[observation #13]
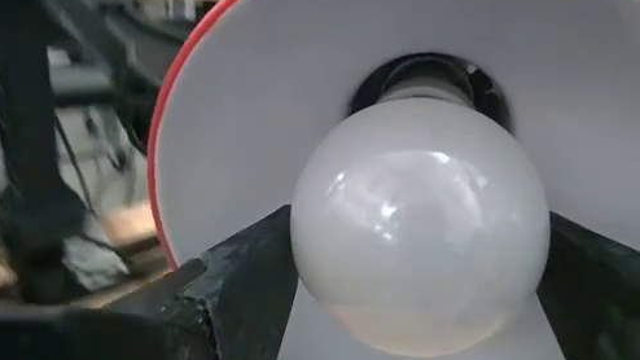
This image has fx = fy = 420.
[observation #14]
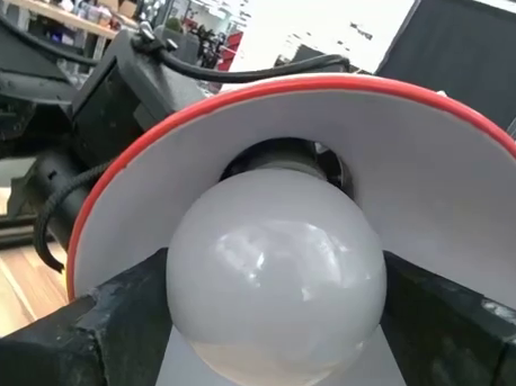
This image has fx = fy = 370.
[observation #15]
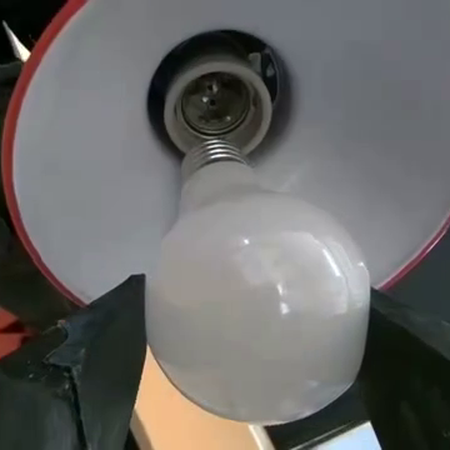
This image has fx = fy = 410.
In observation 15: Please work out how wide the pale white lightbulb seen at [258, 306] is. 4.9 cm
